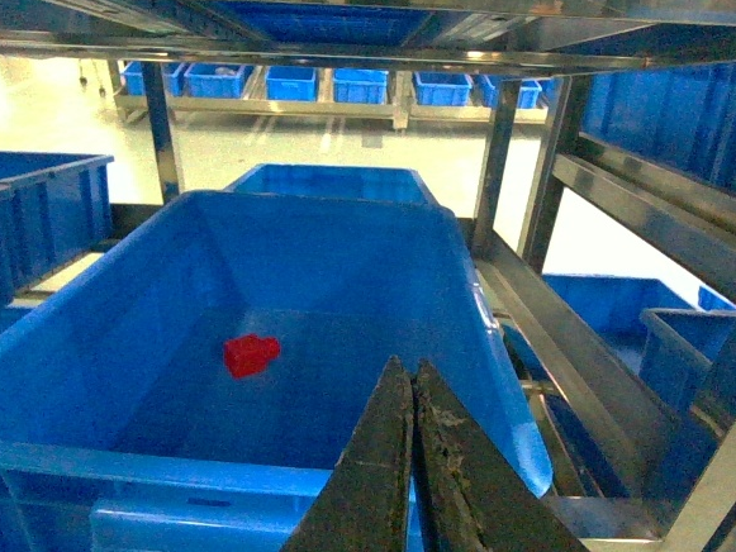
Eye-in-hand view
Looking at the picture, what's the actual width of the red block?
44 mm

I'm trying to tell which is farther from the camera, the steel rail or the red block.
the steel rail

How long do you think the red block is?
65 mm

